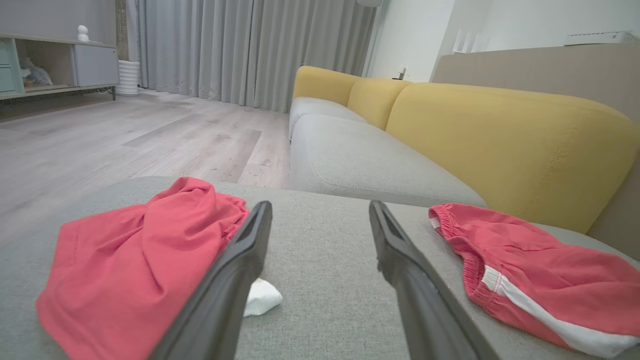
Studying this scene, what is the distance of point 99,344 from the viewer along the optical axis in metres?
0.137

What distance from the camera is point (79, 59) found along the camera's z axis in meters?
1.780

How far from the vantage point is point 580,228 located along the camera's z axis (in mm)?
704

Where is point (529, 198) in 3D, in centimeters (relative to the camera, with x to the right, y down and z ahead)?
(58.7, 1.9, 67.1)

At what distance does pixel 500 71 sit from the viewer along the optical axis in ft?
3.885

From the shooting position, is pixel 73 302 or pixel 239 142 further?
pixel 239 142

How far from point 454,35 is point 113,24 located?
325.5cm

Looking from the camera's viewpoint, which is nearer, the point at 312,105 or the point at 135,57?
the point at 312,105

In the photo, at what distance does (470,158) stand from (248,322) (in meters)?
0.938

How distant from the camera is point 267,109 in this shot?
3.548m

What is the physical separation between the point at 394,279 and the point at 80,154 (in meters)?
1.693

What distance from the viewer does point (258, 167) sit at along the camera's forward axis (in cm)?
149.7

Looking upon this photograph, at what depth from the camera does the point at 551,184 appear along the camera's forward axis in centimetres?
63.8

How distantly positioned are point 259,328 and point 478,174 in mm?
883

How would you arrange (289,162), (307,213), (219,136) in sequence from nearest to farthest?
(307,213) → (289,162) → (219,136)

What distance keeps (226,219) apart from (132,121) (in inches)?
83.92

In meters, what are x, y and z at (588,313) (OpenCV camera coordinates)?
(0.275, 0.126, 0.234)

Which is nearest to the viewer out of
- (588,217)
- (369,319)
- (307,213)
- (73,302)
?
(73,302)

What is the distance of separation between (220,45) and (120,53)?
1.135 meters

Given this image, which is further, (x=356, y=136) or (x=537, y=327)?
(x=356, y=136)

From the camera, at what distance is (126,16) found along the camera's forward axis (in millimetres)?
2439

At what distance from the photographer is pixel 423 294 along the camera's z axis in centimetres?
6.5

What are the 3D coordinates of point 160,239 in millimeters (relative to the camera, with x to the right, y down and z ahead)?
(-133, 40, 198)
